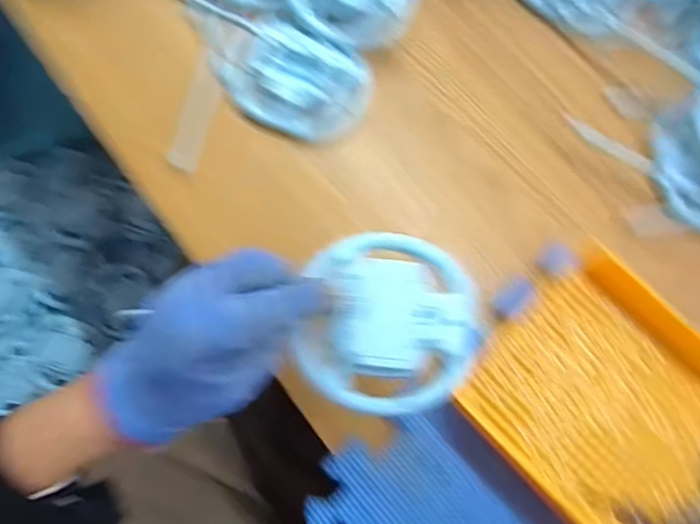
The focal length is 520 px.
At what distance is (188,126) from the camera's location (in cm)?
42.1

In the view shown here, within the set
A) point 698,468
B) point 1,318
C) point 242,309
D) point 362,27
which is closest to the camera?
point 242,309

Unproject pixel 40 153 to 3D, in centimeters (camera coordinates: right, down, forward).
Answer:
(-53.8, -19.0, 86.8)

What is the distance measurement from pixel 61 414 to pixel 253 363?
0.117m

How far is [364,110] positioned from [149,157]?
181 mm

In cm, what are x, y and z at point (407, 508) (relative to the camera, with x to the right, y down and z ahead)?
(3.8, 16.5, 35.2)

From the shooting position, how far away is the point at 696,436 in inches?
14.28

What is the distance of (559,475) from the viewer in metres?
0.352

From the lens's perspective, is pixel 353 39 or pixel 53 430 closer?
pixel 53 430

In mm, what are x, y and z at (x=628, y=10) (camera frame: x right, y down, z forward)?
(233, -213, 459)

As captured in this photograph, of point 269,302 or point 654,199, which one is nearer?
point 269,302

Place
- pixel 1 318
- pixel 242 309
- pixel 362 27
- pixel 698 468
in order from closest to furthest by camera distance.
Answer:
pixel 242 309
pixel 698 468
pixel 362 27
pixel 1 318

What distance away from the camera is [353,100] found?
1.366 ft

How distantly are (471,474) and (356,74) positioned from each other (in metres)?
0.307

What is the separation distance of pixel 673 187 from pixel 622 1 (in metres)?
0.169

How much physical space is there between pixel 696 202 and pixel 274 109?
0.330m

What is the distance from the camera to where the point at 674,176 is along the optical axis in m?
0.422

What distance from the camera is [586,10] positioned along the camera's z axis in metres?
0.462

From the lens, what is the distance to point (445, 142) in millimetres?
429

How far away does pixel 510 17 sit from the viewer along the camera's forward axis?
47.4 centimetres

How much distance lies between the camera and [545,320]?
14.87 inches

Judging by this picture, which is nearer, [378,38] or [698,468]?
[698,468]

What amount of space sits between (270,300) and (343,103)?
0.670ft
